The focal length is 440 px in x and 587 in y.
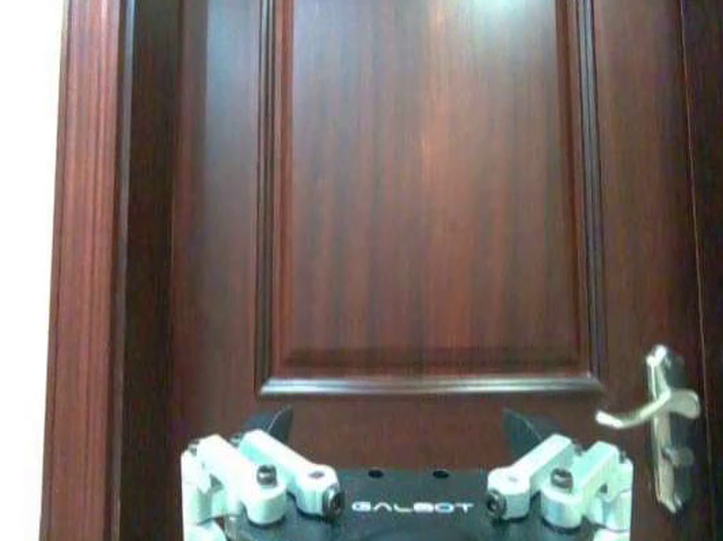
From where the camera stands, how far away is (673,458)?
0.502 metres

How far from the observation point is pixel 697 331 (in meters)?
0.523

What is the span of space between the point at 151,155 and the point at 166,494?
312 millimetres

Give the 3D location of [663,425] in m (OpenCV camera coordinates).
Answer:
(0.364, 0.139, 0.512)

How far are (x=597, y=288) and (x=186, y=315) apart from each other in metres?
0.529

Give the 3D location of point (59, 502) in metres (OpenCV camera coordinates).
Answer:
(-0.312, 0.180, 0.460)

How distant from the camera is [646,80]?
0.558m

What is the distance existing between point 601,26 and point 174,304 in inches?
24.54

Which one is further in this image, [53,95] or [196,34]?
[196,34]

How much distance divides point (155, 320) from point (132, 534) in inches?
7.13

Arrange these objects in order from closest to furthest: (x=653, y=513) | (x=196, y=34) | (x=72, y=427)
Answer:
(x=72, y=427) < (x=653, y=513) < (x=196, y=34)

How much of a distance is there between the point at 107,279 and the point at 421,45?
44.0cm

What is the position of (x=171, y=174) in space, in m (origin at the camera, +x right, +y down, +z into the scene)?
(-0.249, -0.095, 0.586)

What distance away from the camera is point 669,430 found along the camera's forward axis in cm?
50.9

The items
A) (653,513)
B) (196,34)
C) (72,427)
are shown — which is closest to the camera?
(72,427)

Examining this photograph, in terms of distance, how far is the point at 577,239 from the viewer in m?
0.553

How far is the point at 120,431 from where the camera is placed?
479mm

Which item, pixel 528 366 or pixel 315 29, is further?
pixel 315 29

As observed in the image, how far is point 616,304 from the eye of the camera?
1.777 ft

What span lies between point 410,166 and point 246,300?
25.3cm

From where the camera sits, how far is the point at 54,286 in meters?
0.475

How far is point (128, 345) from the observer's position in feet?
1.627

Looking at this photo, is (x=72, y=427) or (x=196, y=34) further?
(x=196, y=34)
